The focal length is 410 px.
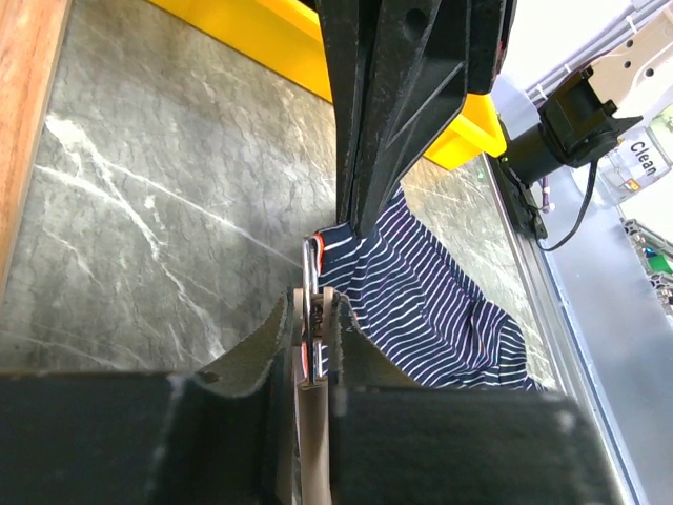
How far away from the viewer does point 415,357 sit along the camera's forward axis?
293mm

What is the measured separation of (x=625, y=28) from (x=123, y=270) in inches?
33.72

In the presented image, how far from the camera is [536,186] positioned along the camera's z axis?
60.1cm

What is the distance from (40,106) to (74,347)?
0.097 meters

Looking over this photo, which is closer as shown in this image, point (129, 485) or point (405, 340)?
point (129, 485)

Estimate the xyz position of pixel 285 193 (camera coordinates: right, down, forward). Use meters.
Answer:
(-0.034, -0.043, 0.287)

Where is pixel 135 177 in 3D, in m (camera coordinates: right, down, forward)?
(-0.109, -0.042, 0.223)

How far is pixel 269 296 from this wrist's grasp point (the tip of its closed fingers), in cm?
10.0

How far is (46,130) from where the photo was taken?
0.204 meters

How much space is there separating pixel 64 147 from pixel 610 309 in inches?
26.03

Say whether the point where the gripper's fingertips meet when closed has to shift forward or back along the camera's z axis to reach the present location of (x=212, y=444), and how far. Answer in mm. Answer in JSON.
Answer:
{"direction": "back", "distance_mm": 97}

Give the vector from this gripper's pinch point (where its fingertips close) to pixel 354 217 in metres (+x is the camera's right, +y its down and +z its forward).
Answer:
(0.014, -0.033, 0.013)

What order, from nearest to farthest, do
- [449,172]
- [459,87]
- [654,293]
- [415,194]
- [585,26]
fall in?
1. [459,87]
2. [415,194]
3. [449,172]
4. [585,26]
5. [654,293]

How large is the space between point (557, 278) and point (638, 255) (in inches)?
17.44

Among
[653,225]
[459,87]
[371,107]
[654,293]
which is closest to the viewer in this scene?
[371,107]

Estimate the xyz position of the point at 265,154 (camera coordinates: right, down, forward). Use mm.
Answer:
(-49, -71, 291)

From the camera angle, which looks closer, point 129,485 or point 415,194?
point 129,485

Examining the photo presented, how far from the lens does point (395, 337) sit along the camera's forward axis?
0.289m

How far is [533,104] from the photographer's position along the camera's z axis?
2.613 ft

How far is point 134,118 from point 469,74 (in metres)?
0.185

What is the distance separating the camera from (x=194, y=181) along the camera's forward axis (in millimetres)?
245

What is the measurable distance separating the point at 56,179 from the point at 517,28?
0.764 meters

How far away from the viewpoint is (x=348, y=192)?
159 millimetres

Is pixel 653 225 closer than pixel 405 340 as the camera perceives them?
No

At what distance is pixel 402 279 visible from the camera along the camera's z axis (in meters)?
0.309

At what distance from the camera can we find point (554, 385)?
0.402m

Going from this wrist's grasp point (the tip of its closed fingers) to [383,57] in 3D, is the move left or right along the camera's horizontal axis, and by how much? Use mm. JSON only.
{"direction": "right", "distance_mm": 22}
